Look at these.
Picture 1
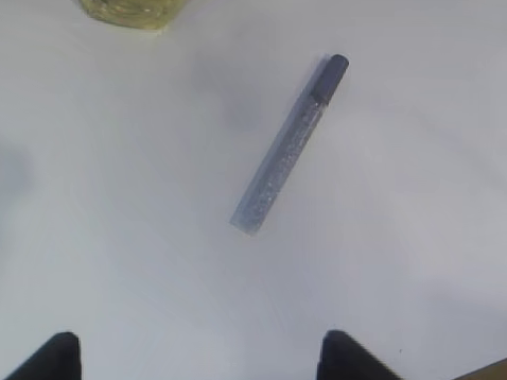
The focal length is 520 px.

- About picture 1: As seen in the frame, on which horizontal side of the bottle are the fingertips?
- right
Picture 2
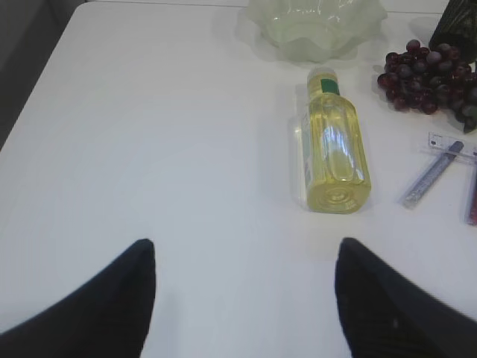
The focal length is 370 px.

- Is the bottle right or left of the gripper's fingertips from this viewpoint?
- right
